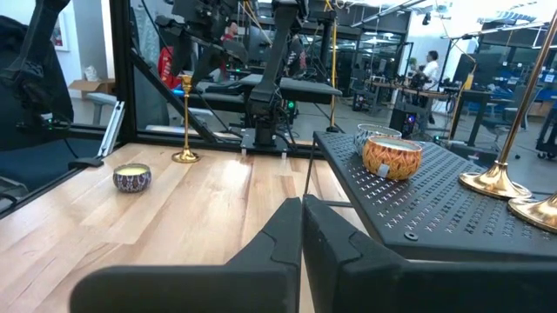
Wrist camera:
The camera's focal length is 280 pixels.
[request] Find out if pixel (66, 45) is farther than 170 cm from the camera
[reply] Yep
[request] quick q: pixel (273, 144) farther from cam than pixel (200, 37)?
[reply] Yep
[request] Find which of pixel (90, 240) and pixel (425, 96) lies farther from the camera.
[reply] pixel (425, 96)
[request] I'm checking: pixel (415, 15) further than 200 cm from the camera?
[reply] Yep
